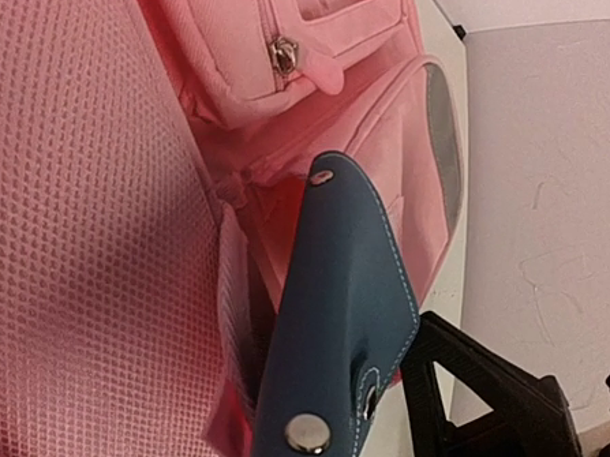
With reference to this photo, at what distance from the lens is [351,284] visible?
0.315 feet

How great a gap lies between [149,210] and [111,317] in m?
0.026

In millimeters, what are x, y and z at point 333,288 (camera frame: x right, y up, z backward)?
(6, -12, -90)

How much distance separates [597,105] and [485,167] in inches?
8.57

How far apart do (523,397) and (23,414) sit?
0.537ft

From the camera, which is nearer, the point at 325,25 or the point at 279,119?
the point at 279,119

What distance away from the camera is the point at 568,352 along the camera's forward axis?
23.76 inches

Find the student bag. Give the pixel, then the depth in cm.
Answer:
[32,212], 8.1 cm

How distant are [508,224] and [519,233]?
0.078 feet

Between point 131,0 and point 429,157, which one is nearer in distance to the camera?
point 131,0

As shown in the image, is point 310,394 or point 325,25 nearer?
point 310,394

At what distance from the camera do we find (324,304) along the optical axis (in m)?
0.087

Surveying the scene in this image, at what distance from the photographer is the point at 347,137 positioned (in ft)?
0.525

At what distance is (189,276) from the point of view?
11.8cm

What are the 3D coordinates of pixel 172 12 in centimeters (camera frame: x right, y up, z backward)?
(-3.4, 5.6, -10.9)

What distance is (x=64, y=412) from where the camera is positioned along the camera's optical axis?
8.9 centimetres

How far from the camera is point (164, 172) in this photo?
106 millimetres

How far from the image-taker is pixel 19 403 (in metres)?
0.080
